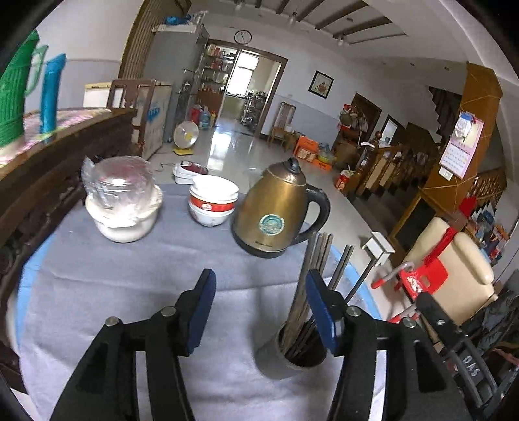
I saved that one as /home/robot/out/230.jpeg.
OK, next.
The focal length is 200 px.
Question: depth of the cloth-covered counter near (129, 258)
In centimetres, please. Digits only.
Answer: 34.5

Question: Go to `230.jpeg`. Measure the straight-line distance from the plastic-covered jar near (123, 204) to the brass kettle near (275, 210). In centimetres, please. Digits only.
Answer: 31.0

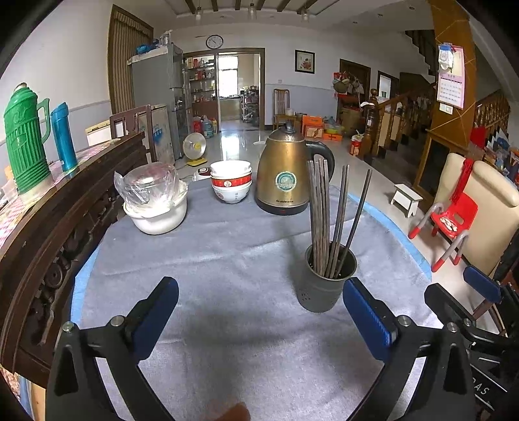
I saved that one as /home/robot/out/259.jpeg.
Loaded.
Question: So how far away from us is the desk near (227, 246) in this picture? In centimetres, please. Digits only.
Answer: 43.8

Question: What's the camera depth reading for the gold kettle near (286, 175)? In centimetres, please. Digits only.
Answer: 47.2

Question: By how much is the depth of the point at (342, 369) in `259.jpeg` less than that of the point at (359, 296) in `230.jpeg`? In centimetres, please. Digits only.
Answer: 22.5

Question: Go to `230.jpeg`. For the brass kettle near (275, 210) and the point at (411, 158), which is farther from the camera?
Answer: point at (411, 158)

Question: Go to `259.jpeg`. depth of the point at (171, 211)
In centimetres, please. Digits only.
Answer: 44.1

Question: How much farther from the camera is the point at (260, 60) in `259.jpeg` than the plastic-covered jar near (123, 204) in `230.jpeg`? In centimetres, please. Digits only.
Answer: 297.1

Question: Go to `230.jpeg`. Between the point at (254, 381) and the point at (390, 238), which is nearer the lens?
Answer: point at (254, 381)

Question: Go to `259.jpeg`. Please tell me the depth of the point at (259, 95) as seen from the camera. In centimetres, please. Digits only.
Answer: 385.4

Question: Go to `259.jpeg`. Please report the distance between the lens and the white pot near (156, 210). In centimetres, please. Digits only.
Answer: 40.5

